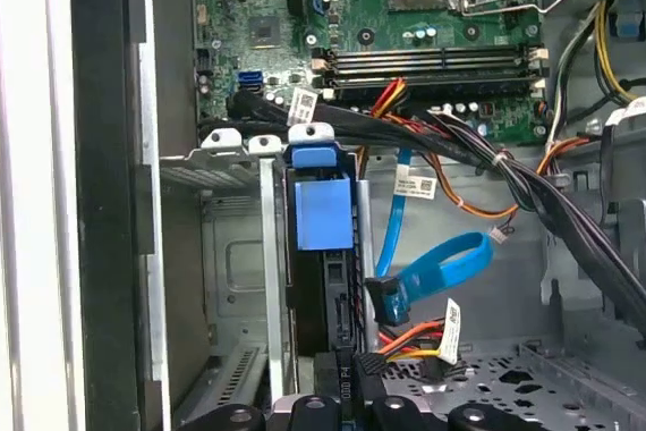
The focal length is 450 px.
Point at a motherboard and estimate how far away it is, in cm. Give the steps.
Location: (332, 9)
Opposite edges: (196, 34), (540, 34)
Size in pixels = 540 − 196 = 344 px
True size ≈ 24.3 cm
Distance from the camera = focal length × true size ÷ size in pixels = 450 × 24.3 ÷ 344 = 31.8 cm
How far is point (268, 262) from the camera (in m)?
0.174
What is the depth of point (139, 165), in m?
0.159
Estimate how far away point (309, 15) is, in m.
0.317
